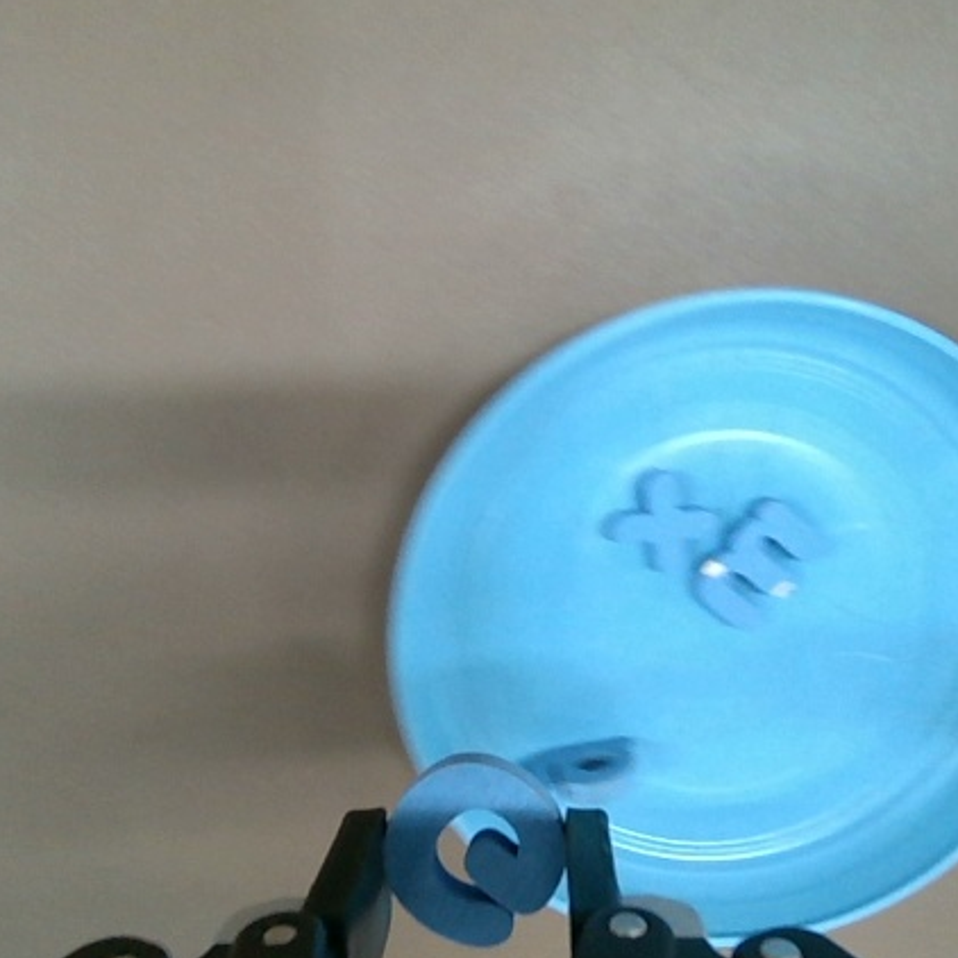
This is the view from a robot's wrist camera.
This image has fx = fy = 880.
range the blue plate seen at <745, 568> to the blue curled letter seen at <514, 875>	137mm
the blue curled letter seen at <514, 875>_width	32mm
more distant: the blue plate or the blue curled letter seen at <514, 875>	the blue plate
